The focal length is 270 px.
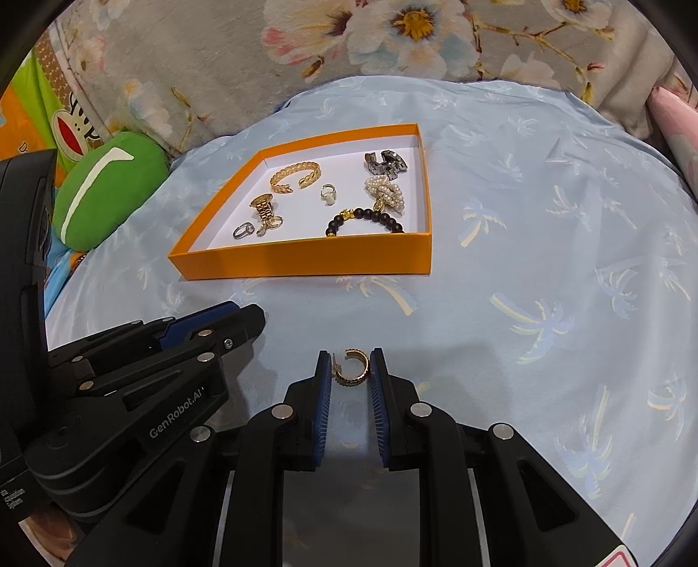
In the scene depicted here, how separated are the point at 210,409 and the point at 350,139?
1.002ft

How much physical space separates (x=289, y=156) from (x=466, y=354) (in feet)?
1.02

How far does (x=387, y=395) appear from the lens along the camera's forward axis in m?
0.09

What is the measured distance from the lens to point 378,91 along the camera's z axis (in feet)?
1.11

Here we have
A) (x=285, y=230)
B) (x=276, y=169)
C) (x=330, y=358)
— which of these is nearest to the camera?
(x=330, y=358)

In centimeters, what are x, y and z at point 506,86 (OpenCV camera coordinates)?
(27.4, -36.6, 31.0)

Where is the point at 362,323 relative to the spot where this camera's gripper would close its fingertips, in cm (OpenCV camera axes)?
(0.5, -2.0, 1.7)

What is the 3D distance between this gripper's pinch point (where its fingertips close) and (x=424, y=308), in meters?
0.05

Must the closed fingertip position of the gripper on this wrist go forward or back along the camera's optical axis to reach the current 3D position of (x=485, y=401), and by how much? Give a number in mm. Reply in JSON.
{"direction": "back", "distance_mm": 25}

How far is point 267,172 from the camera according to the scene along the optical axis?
318mm

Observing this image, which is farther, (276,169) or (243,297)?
(276,169)

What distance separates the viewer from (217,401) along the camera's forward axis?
0.08 metres

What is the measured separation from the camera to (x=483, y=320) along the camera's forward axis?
130mm

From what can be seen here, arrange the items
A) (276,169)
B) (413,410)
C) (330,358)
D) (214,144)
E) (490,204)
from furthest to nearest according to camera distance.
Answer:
(214,144) → (276,169) → (490,204) → (330,358) → (413,410)

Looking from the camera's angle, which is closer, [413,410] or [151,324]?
[413,410]

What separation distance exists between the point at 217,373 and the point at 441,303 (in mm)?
116

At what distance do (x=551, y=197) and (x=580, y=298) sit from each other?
10.8cm

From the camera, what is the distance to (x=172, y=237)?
279 millimetres

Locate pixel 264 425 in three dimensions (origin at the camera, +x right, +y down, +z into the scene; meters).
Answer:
(-0.025, 0.039, 0.070)

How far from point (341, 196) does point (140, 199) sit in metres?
0.51

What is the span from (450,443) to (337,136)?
320 mm

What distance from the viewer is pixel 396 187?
0.20 m

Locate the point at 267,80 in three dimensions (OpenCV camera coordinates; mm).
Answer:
(-157, -404, 375)

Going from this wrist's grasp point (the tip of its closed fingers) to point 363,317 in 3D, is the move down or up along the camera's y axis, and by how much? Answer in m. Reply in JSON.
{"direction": "up", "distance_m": 0.024}

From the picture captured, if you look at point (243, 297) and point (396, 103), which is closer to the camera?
point (243, 297)

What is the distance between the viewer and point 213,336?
0.11 m

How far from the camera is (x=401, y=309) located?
146 mm
